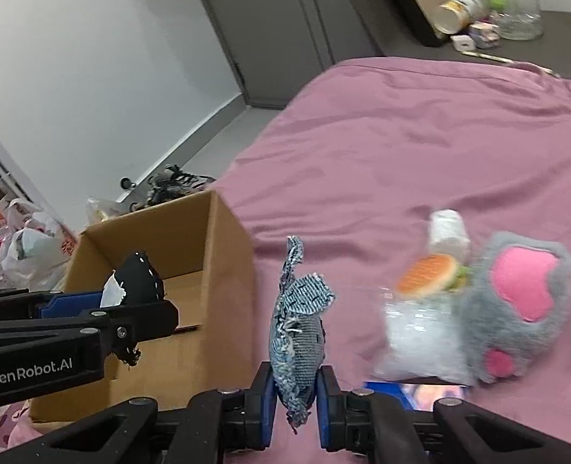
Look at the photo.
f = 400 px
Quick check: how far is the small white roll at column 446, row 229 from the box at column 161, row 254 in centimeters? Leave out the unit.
27.4
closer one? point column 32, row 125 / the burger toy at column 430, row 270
burger toy at column 430, row 270
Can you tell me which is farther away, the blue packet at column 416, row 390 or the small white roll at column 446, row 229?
small white roll
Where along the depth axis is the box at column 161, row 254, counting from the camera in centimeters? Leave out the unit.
40.1
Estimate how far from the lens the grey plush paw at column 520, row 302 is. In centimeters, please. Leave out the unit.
21.3
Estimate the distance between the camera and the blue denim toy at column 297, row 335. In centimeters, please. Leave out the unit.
12.4
